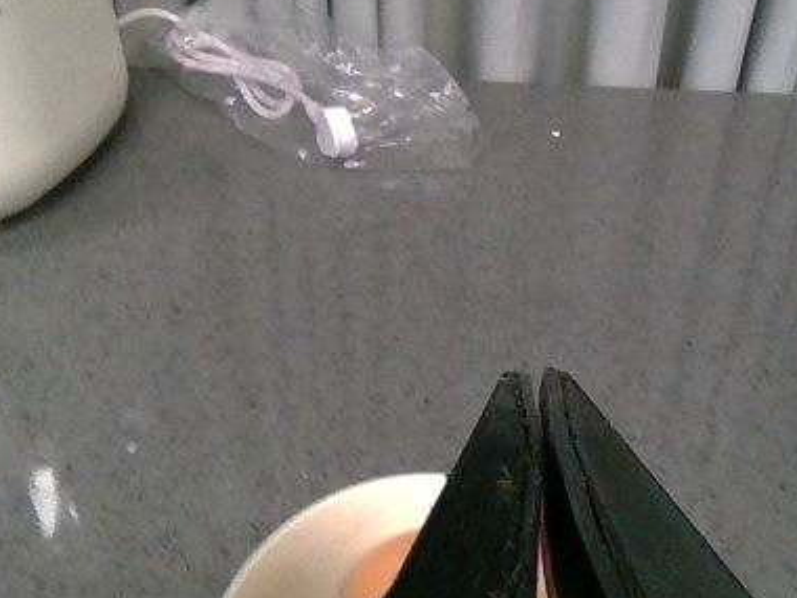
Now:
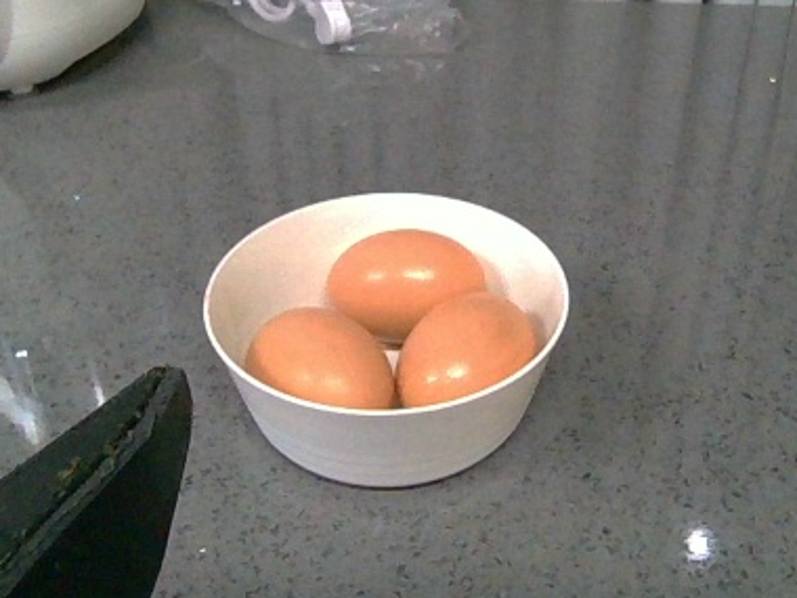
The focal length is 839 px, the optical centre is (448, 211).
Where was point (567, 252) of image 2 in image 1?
hidden
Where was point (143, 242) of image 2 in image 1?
[122, 477]
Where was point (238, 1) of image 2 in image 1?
[230, 97]
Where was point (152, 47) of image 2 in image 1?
[132, 154]
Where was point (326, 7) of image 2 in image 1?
[329, 115]
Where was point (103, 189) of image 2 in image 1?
[75, 387]
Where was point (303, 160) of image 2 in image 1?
[307, 338]
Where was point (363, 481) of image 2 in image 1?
out of view
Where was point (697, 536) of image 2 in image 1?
out of view
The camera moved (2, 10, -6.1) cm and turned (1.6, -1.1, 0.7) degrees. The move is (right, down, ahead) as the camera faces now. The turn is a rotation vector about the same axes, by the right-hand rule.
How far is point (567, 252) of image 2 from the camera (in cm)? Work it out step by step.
In image 1: hidden, so can't triangulate
Estimated depth ~ 38.1 cm
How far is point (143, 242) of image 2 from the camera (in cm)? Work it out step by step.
In image 1: (122, 477)
Lens distortion: small
Without the rotation = (122, 477) rotated by (-1.6, 1.1, -0.7) degrees = (141, 505)
Parallax in y = 505 - 242 = 263 px
Pixels from centre = 505 - 211 = 294 px
Depth = (focal length * move down - pixels from centre * move ahead) / parallax = (839 * 10 - 294 * (-6.1)) / 263 = (8390 - (-1793.4)) / 263 = 10183.4 / 263 = 38.7 cm
